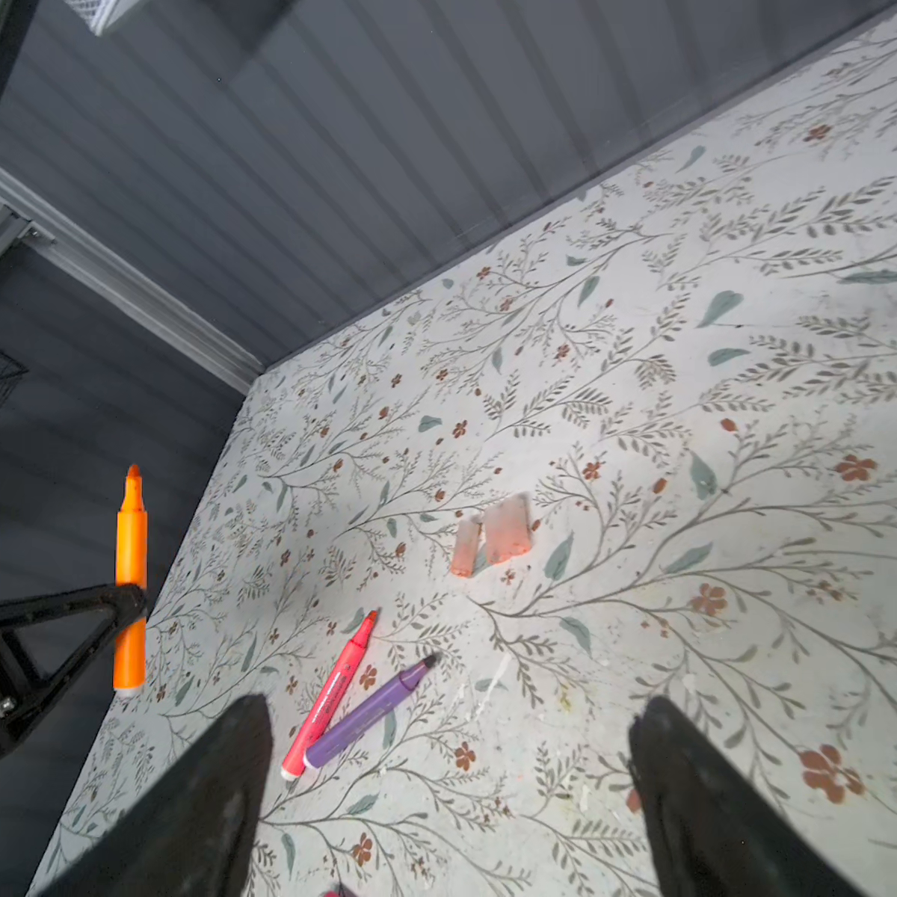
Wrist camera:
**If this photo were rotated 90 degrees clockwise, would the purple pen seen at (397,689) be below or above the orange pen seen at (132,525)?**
below

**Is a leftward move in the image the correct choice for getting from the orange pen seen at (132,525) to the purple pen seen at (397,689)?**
no

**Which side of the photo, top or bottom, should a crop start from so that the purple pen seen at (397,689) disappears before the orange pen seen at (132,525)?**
bottom

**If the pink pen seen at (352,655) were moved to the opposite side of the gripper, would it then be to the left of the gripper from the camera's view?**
no

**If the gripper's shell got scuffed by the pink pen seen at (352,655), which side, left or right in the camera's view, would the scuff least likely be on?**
right

